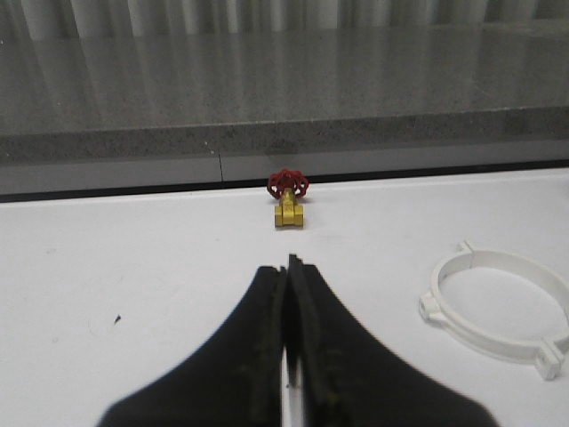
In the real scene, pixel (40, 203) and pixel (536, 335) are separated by fifty-nine centimetres, point to point.
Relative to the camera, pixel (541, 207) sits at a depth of fifty-two centimetres.
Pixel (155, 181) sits fifty-nine centimetres from the camera.
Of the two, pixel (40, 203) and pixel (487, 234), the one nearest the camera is pixel (487, 234).
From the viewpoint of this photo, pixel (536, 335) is thirty-six centimetres away.
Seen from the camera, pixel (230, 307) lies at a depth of forty-one centimetres.
